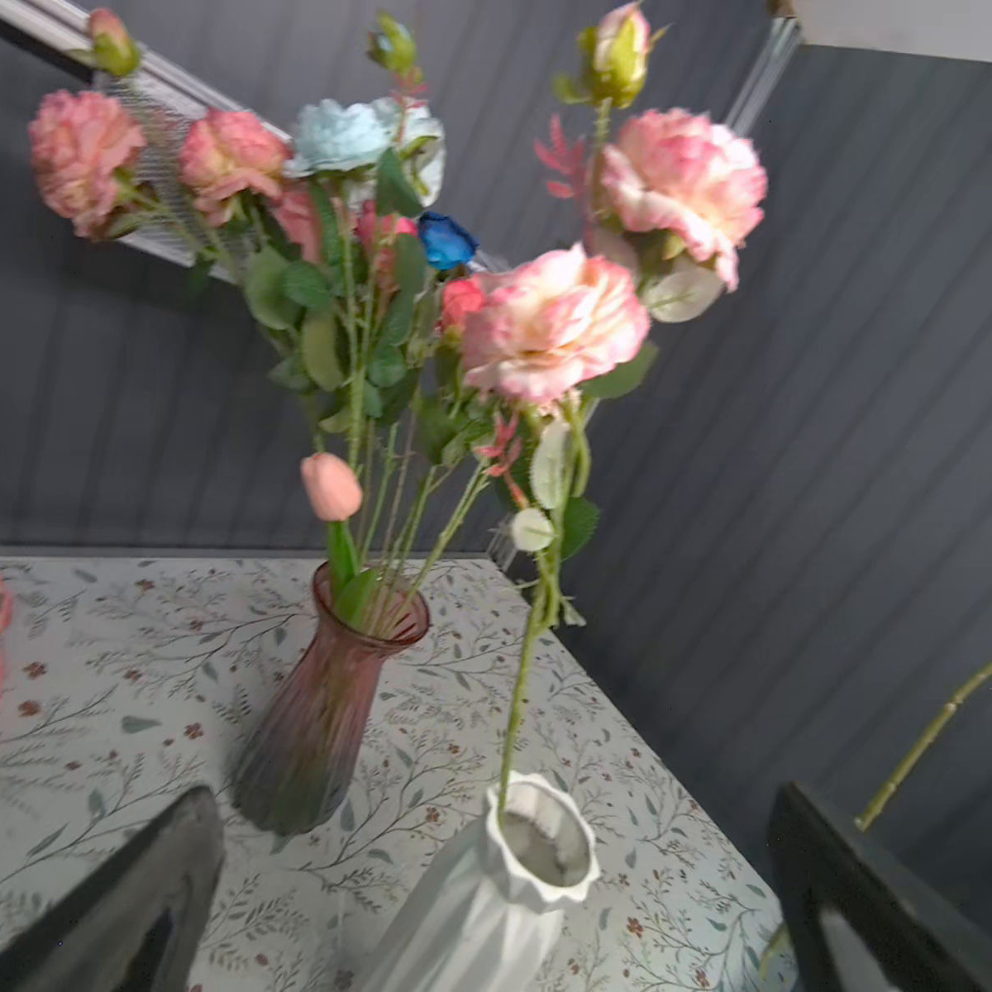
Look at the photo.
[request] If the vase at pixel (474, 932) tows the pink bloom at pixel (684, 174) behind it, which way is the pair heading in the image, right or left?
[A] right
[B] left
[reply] B
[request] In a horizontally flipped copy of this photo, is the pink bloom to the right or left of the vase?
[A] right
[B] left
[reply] B
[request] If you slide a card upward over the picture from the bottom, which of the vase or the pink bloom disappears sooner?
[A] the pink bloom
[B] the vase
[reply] B
